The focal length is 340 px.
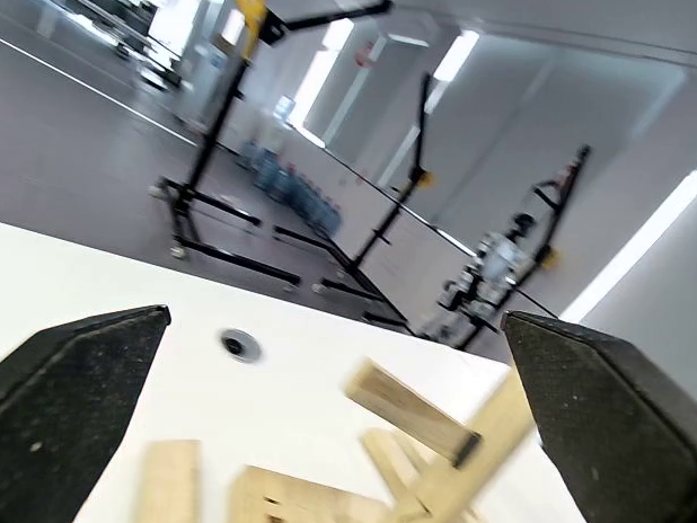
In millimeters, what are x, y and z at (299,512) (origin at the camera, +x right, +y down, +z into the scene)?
(-37, 188, 242)

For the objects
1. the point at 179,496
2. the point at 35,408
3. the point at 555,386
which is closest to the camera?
the point at 35,408

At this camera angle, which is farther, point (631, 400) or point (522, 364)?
point (522, 364)

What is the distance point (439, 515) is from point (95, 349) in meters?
0.241

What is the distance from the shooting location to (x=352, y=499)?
280mm

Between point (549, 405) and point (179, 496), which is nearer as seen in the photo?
point (549, 405)

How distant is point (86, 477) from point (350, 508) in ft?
0.874

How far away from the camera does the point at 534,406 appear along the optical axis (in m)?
0.084

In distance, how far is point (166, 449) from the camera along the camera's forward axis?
234 mm

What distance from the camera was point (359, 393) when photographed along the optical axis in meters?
0.190

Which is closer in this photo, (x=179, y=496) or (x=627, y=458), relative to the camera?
(x=627, y=458)

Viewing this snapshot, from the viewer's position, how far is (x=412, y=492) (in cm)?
23.7

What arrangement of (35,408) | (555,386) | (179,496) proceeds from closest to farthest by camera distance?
(35,408) → (555,386) → (179,496)

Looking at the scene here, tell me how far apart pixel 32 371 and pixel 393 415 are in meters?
0.183

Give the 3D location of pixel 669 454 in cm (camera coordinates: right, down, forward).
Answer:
(4.8, 2.9, 4.9)

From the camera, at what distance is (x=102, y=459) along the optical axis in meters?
0.071

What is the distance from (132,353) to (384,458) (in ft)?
1.153

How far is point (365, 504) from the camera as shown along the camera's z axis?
28.3 centimetres

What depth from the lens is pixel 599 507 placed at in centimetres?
6.0

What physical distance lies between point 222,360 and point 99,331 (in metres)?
0.342

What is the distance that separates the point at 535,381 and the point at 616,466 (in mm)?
25

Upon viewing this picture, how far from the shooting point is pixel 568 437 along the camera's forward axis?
2.73 inches

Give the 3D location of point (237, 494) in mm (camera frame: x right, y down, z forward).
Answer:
(-81, 170, 236)
